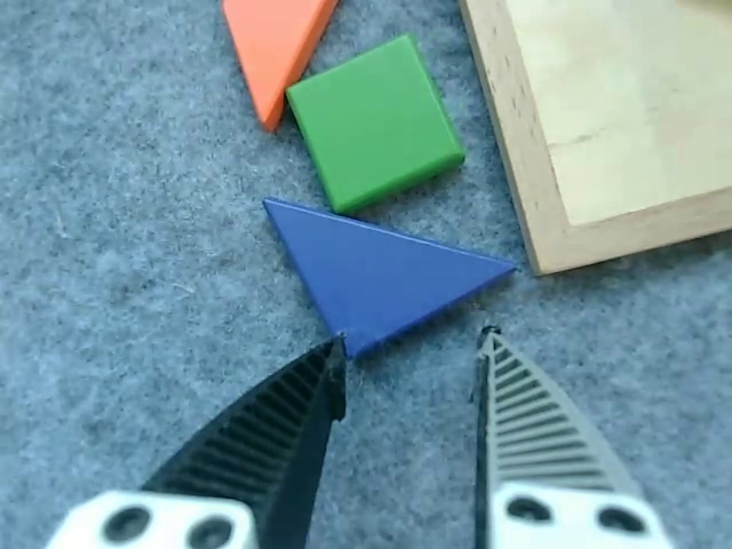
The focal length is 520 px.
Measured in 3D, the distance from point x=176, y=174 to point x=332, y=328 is 6.1 cm.
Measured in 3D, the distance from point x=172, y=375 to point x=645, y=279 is 12.2 cm.
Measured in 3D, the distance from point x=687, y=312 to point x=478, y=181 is 5.9 cm.
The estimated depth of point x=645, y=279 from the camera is 12.5 cm.
